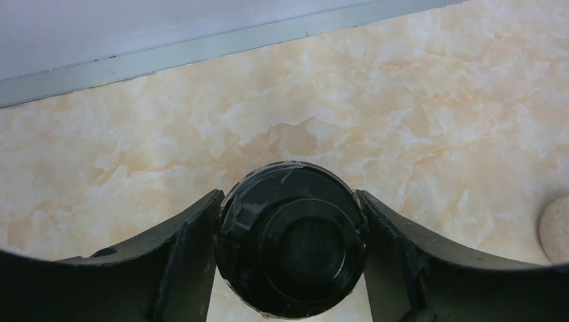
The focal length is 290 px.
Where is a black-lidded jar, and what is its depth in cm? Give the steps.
Pixel: (291, 236)
Opposite edges: (215, 234), (365, 245)
Span in the image = √((365 − 215)² + (245 − 234)²) = 150 px
Physical span ≈ 5.5 cm
Distance = focal length × physical span / span in the image = 290 × 5.5 / 150 = 10.6 cm
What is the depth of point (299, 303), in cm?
10.0
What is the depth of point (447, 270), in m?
0.060
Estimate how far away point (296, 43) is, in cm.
23.6
